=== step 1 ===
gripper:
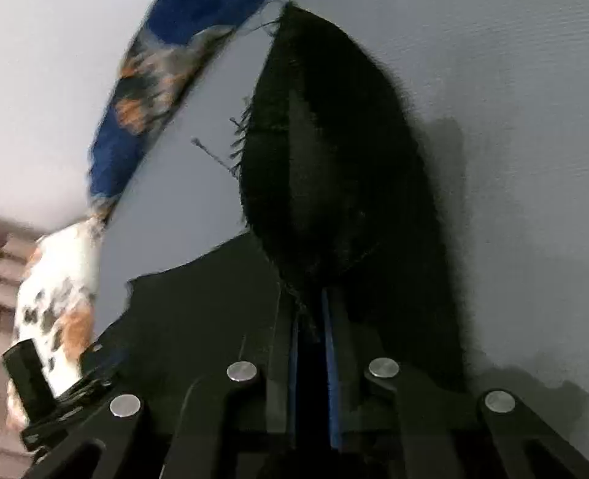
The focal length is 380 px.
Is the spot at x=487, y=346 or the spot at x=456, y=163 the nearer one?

The spot at x=487, y=346.

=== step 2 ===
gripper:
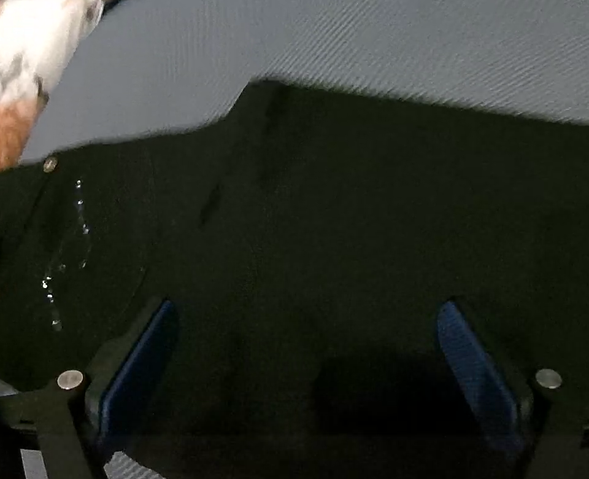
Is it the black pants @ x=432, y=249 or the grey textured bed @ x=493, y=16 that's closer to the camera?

The black pants.

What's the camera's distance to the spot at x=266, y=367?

15.9 cm.

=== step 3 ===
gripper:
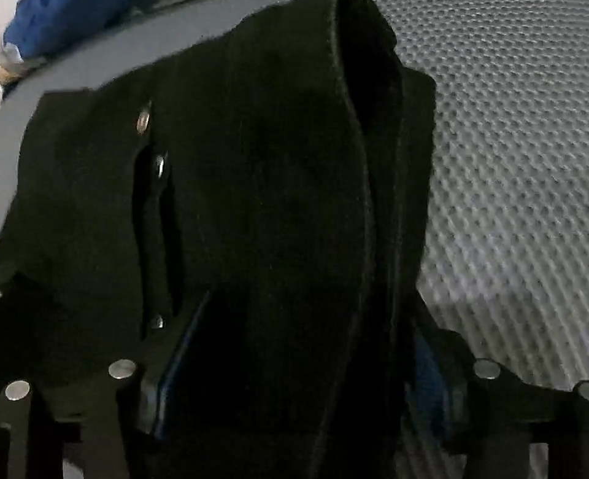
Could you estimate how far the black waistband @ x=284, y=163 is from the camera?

11.4 cm.

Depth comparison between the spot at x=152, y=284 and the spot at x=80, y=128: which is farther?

The spot at x=80, y=128.

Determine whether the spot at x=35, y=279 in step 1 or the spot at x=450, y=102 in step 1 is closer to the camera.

The spot at x=450, y=102 in step 1.

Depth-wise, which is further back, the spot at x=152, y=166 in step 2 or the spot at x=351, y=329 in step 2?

The spot at x=152, y=166 in step 2.

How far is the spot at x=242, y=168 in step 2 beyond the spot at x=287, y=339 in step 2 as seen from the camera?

5.5 cm.

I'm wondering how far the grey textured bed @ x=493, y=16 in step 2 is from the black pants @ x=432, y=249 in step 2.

16.8 cm.

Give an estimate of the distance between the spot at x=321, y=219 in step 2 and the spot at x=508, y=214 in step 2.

9.1 cm.

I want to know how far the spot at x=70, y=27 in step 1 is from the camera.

53.4 cm.

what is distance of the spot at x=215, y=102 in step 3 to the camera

13.0 cm.

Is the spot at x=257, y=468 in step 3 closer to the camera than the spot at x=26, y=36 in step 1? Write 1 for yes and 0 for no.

1

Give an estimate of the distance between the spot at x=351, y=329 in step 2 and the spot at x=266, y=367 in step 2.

4.1 cm.

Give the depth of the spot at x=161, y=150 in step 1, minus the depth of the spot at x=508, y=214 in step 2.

48.4 cm.

